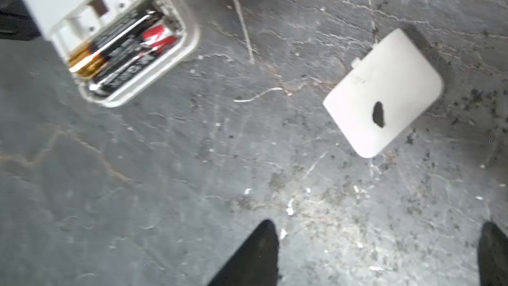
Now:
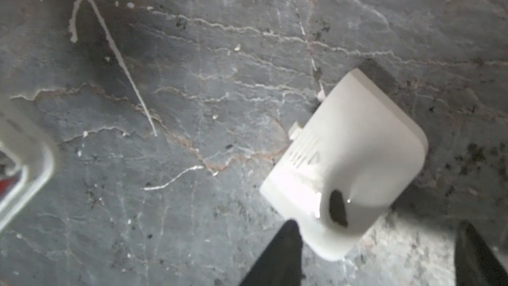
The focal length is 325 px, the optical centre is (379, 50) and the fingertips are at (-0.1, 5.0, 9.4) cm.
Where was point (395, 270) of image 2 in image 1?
[408, 176]
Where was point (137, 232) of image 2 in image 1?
[221, 133]
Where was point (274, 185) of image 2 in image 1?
[336, 96]
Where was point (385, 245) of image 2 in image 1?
[404, 157]
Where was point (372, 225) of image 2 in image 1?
[397, 138]
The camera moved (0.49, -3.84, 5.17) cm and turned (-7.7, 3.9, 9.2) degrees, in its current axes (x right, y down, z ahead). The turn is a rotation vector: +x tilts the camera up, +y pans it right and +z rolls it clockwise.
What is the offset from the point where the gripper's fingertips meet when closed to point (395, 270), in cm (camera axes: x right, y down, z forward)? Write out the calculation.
Same point in image 1: (408, 176)
Lens distortion: small
With the camera's turn undone = (408, 176) rotated by (7.7, -3.9, -9.2) degrees = (401, 123)
Disparity in y = 123 − 270 = -147 px
Pixels from centre = 123 − 50 = 73 px
Depth = (focal length × move down − pixels from centre × move ahead) / disparity = (325 × (-3.84) − 73 × 5.17) / (-147) = (-1248 − 377.41) / (-147) = -1625.41 / (-147) = 11.1 cm
Right of the camera ≈ 0.6 cm
Down from the camera ≈ 7.0 cm
Offset = (right, down, depth) − fingertips = (0.6, 7.0, 11.1) − (-0.1, 5.0, 9.4) = (0.7, 2.0, 1.7) cm
Between the fingers? no
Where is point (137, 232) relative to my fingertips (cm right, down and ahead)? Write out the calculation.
Same point in image 1: (221, 133)
Lens distortion: small
With the camera's turn undone = (221, 133) rotated by (7.7, -3.9, -9.2) degrees = (210, 116)
Disparity in y = 116 − 232 = -116 px
Pixels from centre = 116 − 50 = 66 px
Depth = (focal length × move down − pixels from centre × move ahead) / disparity = (325 × (-3.84) − 66 × 5.17) / (-116) = (-1248 − 341.22) / (-116) = -1589.22 / (-116) = 13.7 cm
Right of the camera ≈ -10.2 cm
Down from the camera ≈ 7.2 cm
Offset = (right, down, depth) − fingertips = (-10.2, 7.2, 13.7) − (-0.1, 5.0, 9.4) = (-10.1, 2.2, 4.3) cm
Between the fingers? no
